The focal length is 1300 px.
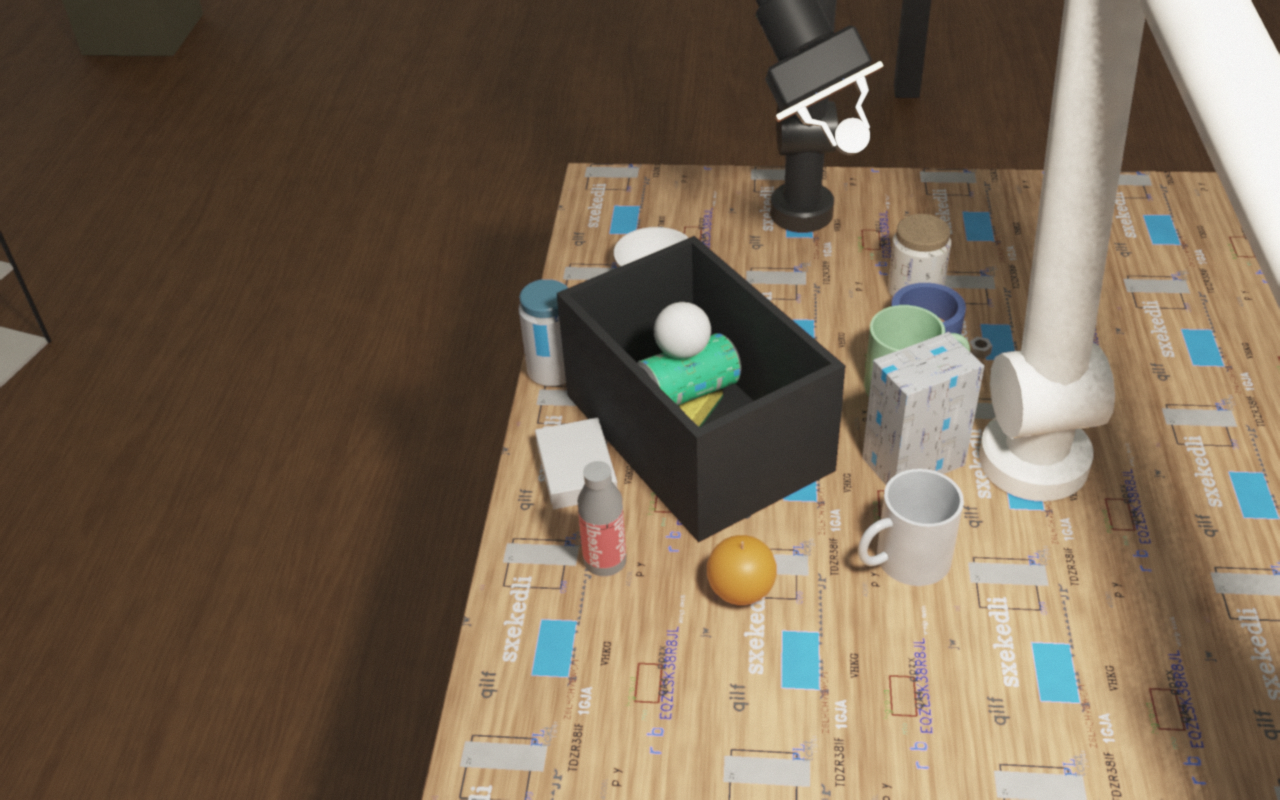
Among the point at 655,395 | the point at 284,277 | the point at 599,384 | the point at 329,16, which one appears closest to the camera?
the point at 655,395

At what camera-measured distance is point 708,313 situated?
65.21 inches

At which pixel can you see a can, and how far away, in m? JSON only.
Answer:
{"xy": [696, 370], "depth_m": 1.548}

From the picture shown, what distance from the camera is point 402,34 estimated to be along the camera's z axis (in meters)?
3.73

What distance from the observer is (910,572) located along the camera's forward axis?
141.2cm

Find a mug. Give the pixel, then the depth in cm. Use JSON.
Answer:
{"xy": [912, 541], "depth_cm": 137.8}

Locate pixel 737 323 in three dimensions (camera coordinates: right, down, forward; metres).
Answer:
(0.120, -0.094, 1.598)

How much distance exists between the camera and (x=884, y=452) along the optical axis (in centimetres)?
150.9

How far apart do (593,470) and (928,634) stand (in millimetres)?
396

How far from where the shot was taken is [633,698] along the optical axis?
133.3 cm

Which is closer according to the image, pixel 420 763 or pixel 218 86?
pixel 420 763

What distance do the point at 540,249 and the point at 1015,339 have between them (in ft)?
4.75

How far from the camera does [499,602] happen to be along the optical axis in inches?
56.35

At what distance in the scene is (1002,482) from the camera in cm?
151.2

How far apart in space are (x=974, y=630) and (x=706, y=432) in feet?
1.17

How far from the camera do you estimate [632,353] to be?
167.5cm

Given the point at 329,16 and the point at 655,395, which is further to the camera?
the point at 329,16

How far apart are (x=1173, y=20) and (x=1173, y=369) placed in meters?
0.73

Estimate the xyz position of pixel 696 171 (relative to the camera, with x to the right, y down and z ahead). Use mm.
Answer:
(89, -359, 2038)
